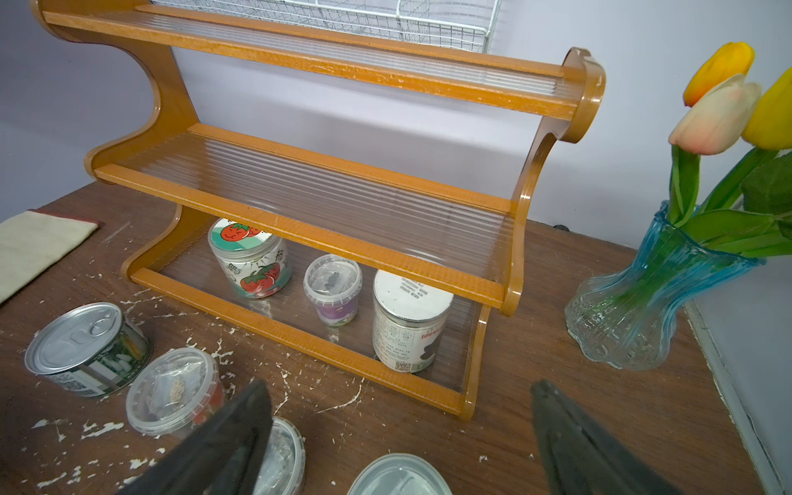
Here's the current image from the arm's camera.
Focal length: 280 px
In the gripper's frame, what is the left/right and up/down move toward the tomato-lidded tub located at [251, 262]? 186 millimetres to the left and 89 millimetres down
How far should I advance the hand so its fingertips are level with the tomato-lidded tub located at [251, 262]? 233 millimetres
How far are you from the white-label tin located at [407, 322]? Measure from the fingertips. 169 millimetres
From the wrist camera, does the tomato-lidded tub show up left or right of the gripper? Left
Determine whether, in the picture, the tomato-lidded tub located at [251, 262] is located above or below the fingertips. Above
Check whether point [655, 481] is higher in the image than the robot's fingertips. No
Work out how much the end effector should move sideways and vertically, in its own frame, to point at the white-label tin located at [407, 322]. 8 millimetres to the right and 94 millimetres down
